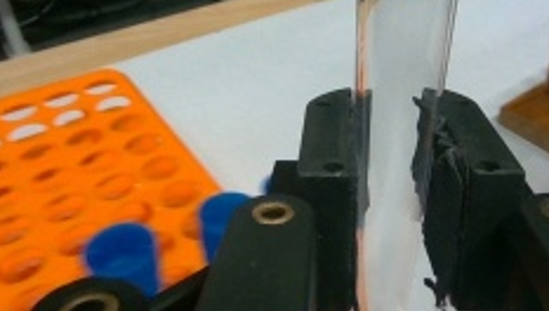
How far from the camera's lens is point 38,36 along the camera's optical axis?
6.005ft

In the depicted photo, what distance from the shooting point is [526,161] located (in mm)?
322

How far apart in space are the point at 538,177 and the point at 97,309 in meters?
0.308

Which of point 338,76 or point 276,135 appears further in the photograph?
point 338,76

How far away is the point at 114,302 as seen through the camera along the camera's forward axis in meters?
0.065

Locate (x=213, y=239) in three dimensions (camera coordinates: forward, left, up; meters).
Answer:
(0.130, 0.014, -0.020)

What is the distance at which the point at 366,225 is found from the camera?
85 millimetres

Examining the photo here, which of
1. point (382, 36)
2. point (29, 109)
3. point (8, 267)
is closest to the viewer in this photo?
point (382, 36)

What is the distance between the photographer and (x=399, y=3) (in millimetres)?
59

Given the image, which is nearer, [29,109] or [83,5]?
[29,109]

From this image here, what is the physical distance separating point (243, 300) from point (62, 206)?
209mm

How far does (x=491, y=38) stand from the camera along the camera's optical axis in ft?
1.485

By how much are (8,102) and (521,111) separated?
324 millimetres

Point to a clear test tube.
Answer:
(404, 126)

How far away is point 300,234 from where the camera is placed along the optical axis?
68 millimetres

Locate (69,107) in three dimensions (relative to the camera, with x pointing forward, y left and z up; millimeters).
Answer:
(305, 115, 28)

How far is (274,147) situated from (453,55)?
19.8cm

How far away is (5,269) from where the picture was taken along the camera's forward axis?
0.727 feet
